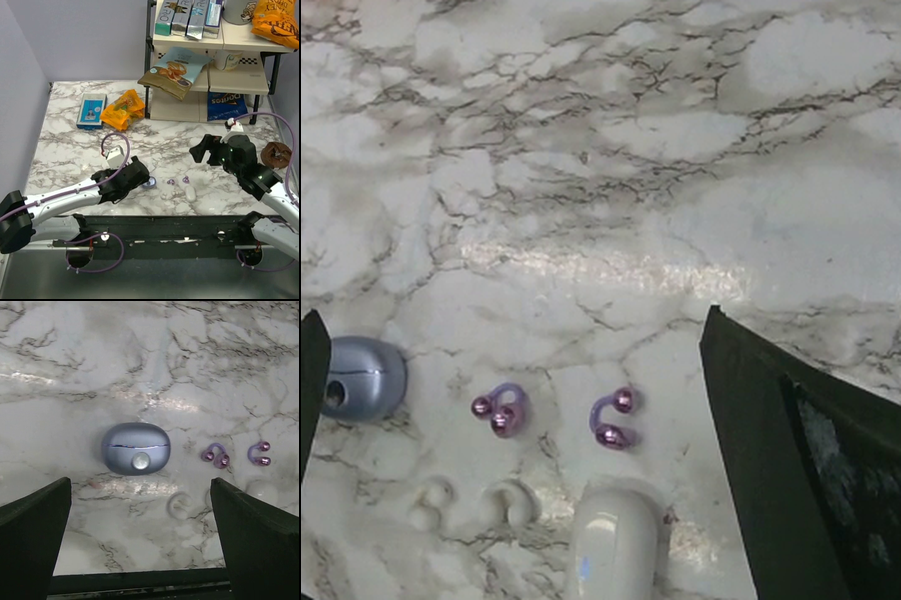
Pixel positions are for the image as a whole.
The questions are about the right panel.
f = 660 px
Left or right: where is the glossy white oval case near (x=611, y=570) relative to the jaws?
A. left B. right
B. right
